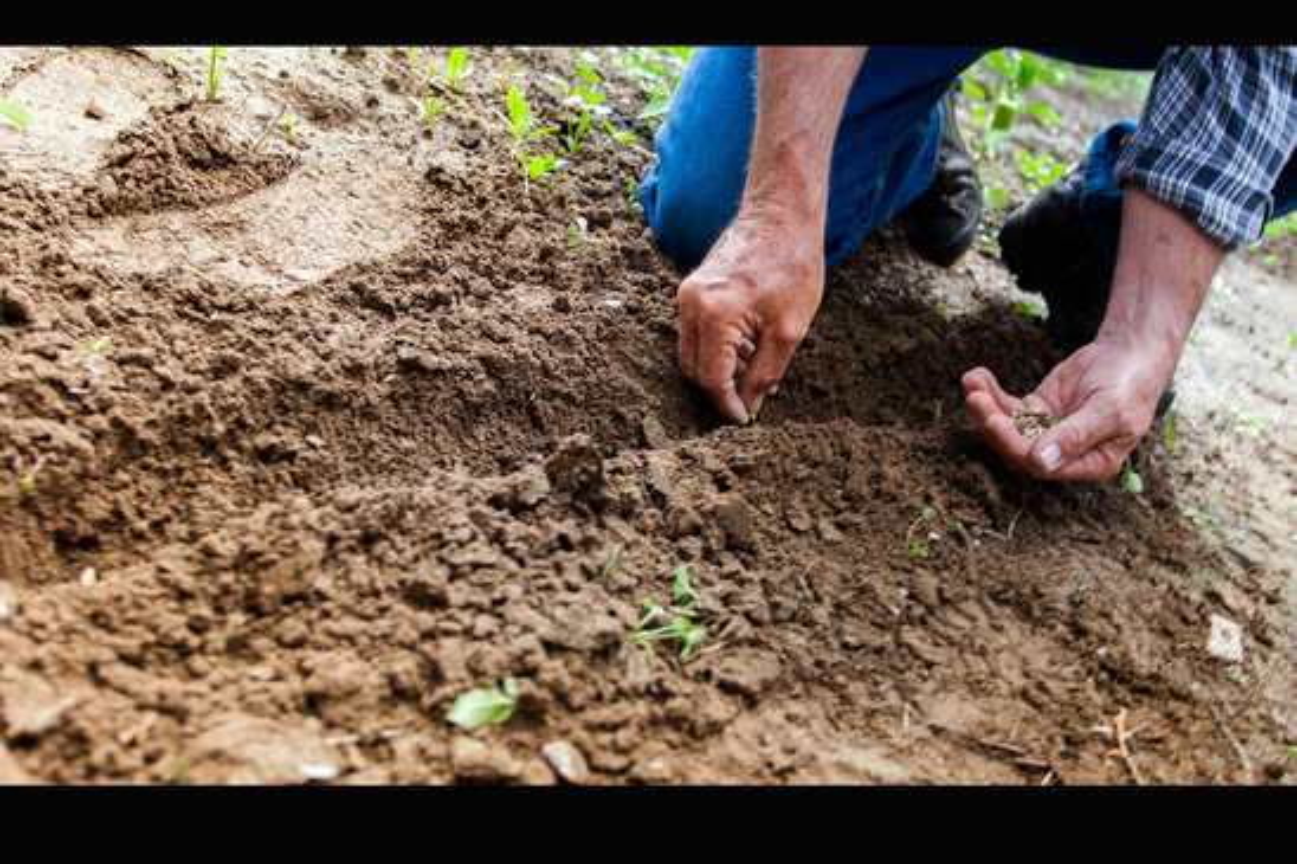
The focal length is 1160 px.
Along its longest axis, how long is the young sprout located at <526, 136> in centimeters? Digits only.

7.6

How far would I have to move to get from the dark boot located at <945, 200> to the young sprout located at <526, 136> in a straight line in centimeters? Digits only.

39.3

